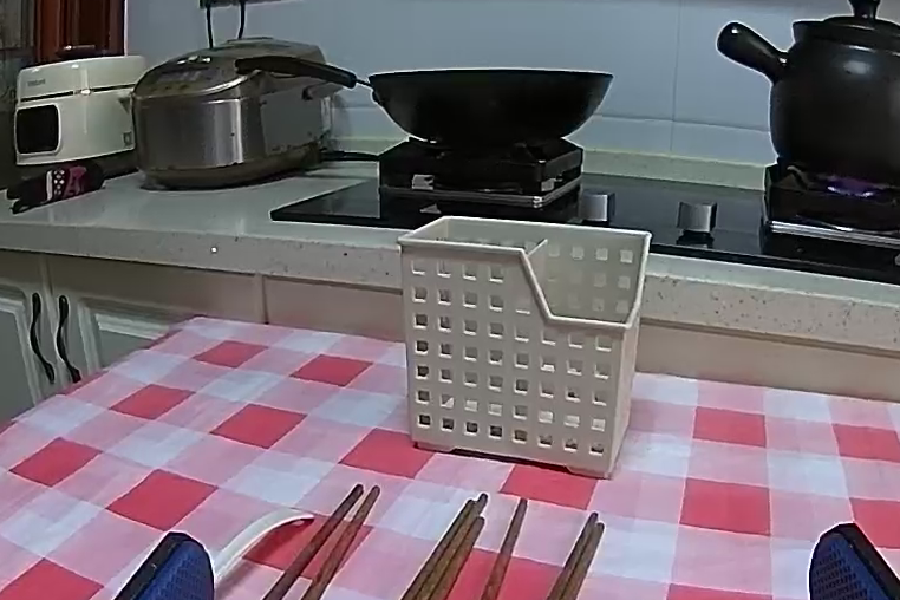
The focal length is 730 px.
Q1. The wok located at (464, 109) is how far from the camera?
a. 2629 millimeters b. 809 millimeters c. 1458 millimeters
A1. b

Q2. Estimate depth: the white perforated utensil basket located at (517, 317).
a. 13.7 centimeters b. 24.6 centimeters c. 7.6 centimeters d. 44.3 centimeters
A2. d

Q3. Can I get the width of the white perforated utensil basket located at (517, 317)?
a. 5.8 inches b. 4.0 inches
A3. a

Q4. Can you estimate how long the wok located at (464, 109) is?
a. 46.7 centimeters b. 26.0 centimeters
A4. b

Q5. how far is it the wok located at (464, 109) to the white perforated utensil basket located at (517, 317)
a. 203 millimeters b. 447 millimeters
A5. b

